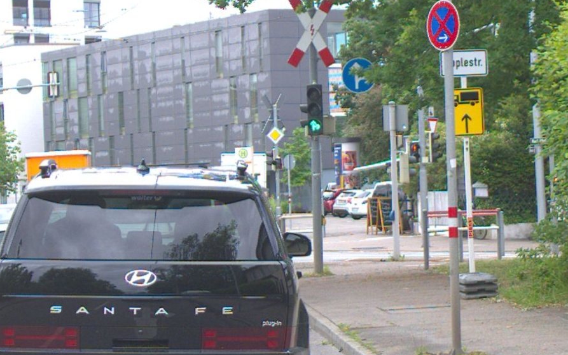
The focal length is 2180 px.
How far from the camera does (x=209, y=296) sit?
439 inches

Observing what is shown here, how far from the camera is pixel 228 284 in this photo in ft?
36.7

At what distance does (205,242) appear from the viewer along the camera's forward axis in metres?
13.4

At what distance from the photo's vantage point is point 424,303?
1073 inches

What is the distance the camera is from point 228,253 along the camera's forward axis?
11.2 m

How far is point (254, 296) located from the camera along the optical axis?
1115 cm

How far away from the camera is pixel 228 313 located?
36.6ft
